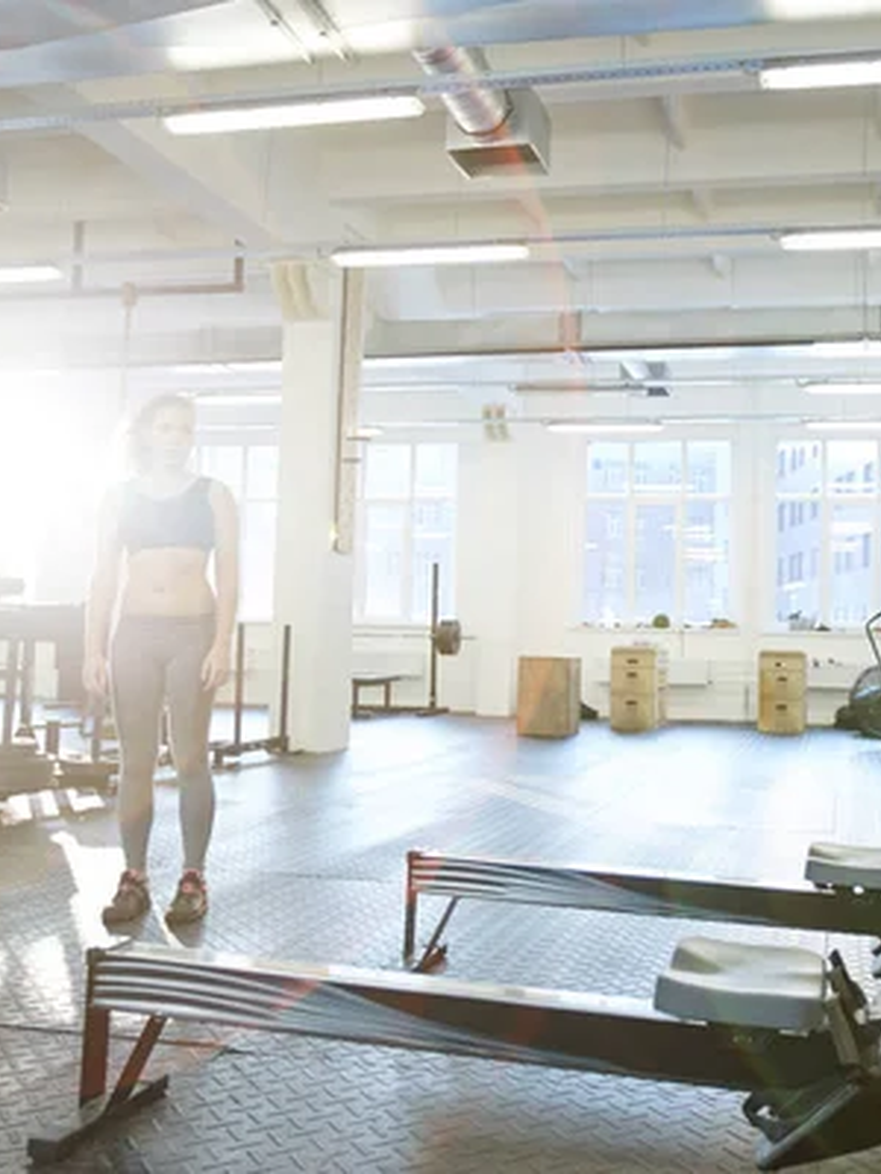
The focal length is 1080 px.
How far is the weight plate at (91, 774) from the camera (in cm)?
550.4
